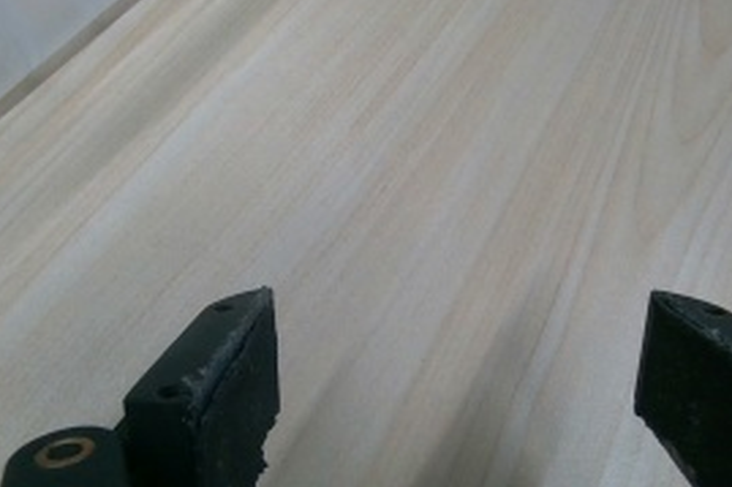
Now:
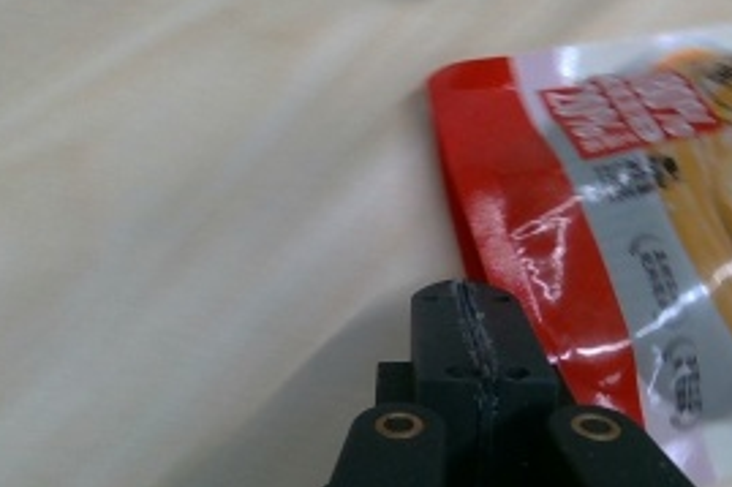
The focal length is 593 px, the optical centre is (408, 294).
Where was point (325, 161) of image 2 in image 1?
out of view
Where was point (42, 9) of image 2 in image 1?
out of view
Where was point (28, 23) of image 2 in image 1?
out of view
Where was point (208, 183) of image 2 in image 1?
out of view
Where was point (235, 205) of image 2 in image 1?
out of view
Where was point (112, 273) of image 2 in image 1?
out of view
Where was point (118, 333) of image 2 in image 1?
out of view
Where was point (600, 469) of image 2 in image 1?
on the gripper
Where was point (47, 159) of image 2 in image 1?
out of view
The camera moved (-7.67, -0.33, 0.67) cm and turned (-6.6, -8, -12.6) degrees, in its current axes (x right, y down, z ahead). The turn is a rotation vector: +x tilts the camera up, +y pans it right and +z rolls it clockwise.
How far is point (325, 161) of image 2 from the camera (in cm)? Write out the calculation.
Same point in image 1: out of view, so can't triangulate
Depth: about 12.5 cm
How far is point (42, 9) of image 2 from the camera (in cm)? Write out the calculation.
Same point in image 1: out of view, so can't triangulate
Depth: about 12.8 cm
